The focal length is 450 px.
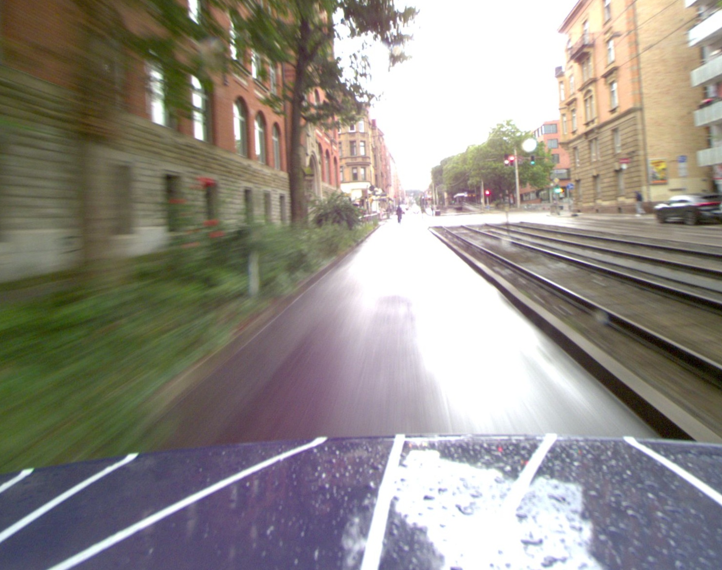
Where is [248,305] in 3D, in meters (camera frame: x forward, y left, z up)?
(7.10, 1.66, -0.26)

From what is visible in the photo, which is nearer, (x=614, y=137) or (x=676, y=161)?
(x=676, y=161)

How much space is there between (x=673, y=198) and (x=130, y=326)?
36.0m

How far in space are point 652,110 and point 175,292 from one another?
35211mm

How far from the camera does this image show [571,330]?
26.8 feet

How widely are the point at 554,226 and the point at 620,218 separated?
8.81 meters

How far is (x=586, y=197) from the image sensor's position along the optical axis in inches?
1605

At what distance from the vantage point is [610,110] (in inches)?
1310

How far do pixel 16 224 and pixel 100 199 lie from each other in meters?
5.26

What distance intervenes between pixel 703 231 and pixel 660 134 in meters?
13.8

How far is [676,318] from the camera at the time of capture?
7738mm

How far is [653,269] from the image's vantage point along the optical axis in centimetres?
1330

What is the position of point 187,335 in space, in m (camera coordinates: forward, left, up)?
(6.71, 2.40, -0.65)

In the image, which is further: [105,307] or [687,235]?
[687,235]

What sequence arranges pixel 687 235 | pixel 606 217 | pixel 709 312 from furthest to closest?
pixel 606 217, pixel 687 235, pixel 709 312

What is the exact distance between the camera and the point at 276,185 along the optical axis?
25.0m

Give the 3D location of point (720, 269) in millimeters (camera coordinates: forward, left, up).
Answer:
(12620, -10844, 451)

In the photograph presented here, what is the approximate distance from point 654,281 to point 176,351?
39.5 feet

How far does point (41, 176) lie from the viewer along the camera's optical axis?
964 centimetres

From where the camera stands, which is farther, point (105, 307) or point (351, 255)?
point (351, 255)

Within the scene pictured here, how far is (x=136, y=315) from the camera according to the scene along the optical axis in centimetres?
554

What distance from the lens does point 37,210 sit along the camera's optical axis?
960 cm

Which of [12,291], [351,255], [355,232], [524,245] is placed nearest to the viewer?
[12,291]
